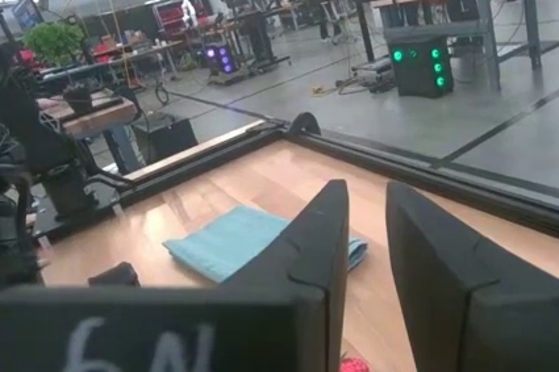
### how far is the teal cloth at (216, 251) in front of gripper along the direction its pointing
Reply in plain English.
Ignoring sideways offset, the teal cloth at (216, 251) is ahead of the fingertips along the approach axis by 297 mm.

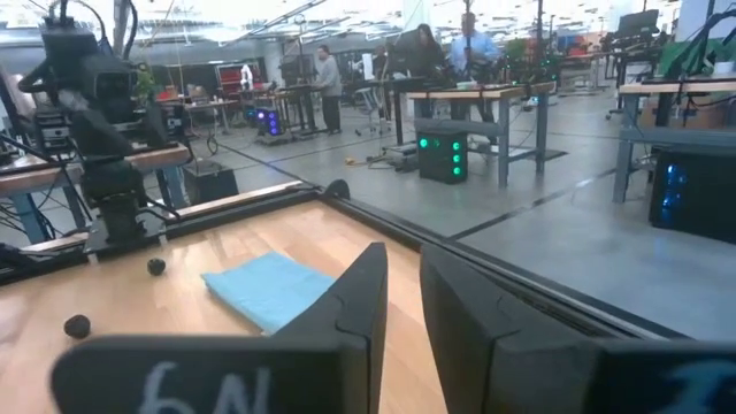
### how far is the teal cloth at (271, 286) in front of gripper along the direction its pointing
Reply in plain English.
Ignoring sideways offset, the teal cloth at (271, 286) is ahead of the fingertips along the approach axis by 306 mm.

